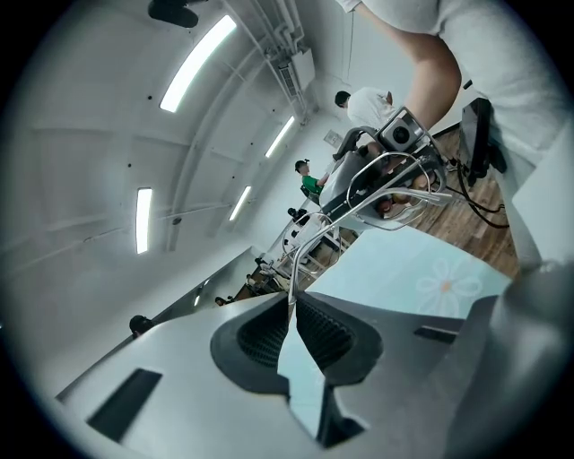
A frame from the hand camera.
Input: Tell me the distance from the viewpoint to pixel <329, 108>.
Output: I'd say 354.1cm.
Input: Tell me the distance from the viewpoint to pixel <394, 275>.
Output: I'd say 36.0cm.
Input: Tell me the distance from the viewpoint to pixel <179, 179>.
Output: I'd say 211.3cm.
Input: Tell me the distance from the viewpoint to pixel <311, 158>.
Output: I'd say 438.1cm.
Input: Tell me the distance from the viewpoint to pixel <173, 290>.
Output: I'd say 231.2cm.
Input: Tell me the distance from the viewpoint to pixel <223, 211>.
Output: I'd say 418.2cm.
